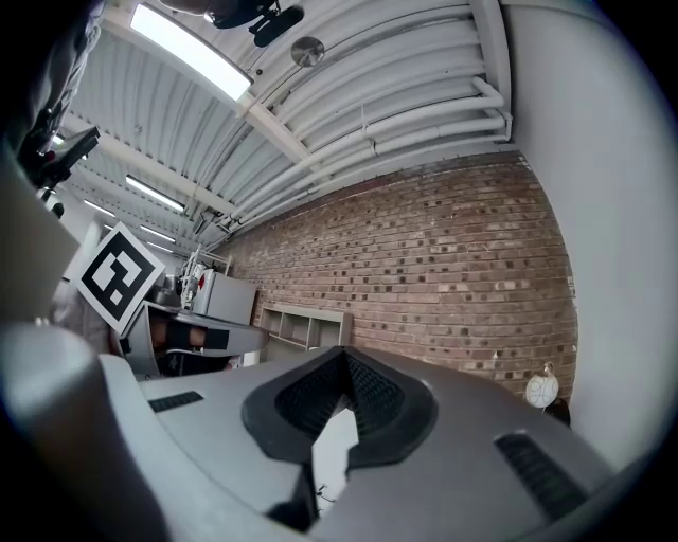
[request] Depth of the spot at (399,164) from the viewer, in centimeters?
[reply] 119 cm
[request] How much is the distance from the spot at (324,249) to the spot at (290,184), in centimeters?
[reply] 92 cm
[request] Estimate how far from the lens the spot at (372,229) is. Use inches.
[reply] 46 in
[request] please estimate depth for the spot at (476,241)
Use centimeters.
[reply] 77 cm
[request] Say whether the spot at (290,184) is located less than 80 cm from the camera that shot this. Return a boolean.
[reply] False
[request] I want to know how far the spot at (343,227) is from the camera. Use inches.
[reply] 53 in
